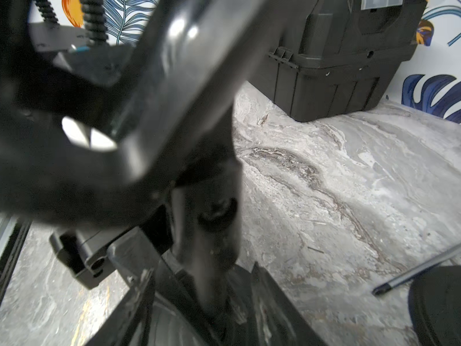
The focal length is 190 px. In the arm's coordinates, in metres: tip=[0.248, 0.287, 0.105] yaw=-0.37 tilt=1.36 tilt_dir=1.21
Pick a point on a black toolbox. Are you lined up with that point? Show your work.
Black toolbox: at (330, 69)
Going straight down, the gripper lands at: (206, 280)
Gap right in the image ~ 0.207 m
Gap up in the image ~ 0.310 m
Image right, in the arm's axes = (cos(yaw), sin(yaw)) = (cos(-0.37), sin(-0.37)) = (0.932, -0.362)
Image up, in the arm's axes = (-sin(yaw), cos(yaw)) = (0.362, 0.932)
Move = gap right * image right + gap up * image up = 0.207 * (0.932, -0.362) + 0.310 * (0.362, 0.932) = (0.305, 0.214) m
Goal = tip + move = (0.248, 0.287) + (0.305, 0.214) = (0.553, 0.501) m
Distance to move = sqrt(0.305**2 + 0.214**2) = 0.373 m
Lined up (within 0.02 m)? 0.373 >= 0.02, so no
